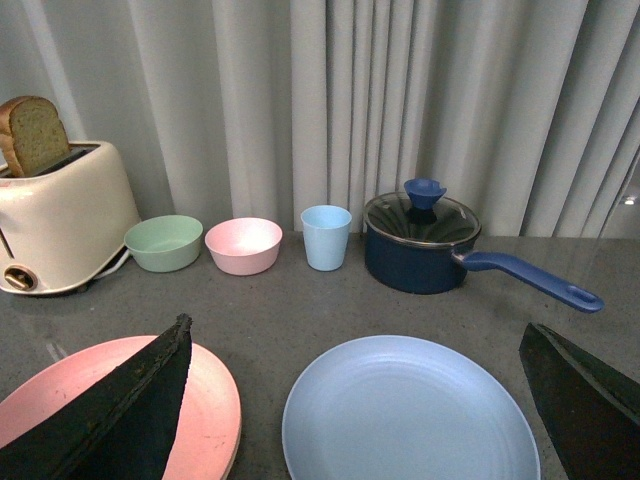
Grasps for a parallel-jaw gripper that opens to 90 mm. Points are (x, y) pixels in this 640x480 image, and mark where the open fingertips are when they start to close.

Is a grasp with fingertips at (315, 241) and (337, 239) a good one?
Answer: No

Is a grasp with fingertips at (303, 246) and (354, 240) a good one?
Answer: Yes

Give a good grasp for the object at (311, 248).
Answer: [[296, 241], [355, 243]]

